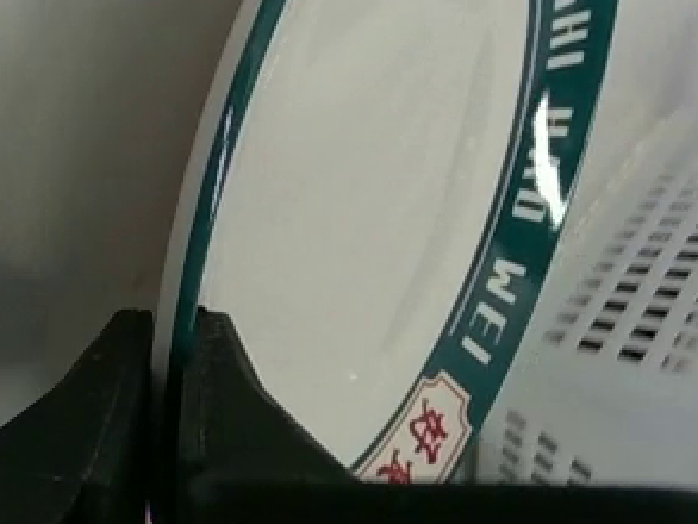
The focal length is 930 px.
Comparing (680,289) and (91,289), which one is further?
(680,289)

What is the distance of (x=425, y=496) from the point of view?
0.115 feet

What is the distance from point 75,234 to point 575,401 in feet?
0.701

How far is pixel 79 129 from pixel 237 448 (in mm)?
64

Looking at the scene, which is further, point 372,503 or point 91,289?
point 91,289

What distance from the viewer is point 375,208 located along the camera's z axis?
0.218 metres

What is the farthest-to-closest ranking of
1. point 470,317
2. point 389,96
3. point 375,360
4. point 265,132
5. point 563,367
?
point 563,367
point 470,317
point 375,360
point 389,96
point 265,132

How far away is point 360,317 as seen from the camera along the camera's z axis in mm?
231

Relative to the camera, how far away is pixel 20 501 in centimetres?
7.2

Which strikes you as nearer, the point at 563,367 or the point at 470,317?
the point at 470,317

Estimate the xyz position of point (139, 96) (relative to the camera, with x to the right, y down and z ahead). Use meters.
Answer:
(-0.032, -0.026, 0.141)

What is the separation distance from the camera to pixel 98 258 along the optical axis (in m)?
0.146

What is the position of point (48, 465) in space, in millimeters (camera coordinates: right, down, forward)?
(-27, 19, 82)

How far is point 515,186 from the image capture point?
10.53 inches

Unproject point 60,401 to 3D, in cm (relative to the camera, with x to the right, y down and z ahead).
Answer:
(-3.2, 1.5, 9.9)

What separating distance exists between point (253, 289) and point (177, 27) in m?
0.057

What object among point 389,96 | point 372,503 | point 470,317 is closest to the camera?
point 372,503

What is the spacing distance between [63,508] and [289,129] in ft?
0.371

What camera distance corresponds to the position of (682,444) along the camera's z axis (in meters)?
0.291

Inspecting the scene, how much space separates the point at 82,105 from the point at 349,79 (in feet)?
0.230

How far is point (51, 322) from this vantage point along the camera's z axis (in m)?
0.142

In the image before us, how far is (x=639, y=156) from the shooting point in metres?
0.404

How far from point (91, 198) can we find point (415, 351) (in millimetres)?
138
